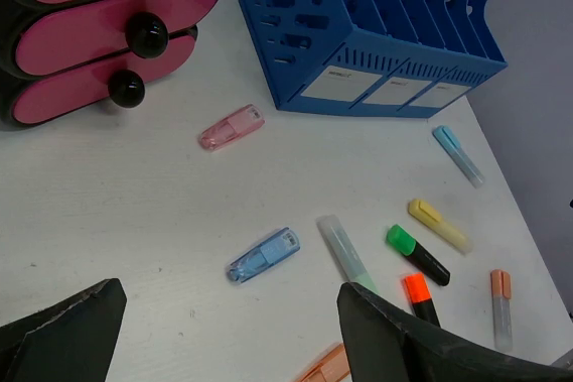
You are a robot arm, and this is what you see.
**Question:** Hey, how wide's the translucent blue highlighter seen at column 269, row 252 in mm?
**Answer:** Maybe 24 mm.

**Question:** I want to know how far the black knob seen at column 146, row 32 is from the camera. Use mm.
**Answer:** I'd estimate 274 mm.

**Question:** Depth of the green-capped black marker from the viewer in mm?
**Answer:** Approximately 474 mm.

**Question:** What's the depth of the translucent blue highlighter seen at column 269, row 252 in this frame in mm?
**Answer:** It's 375 mm away.

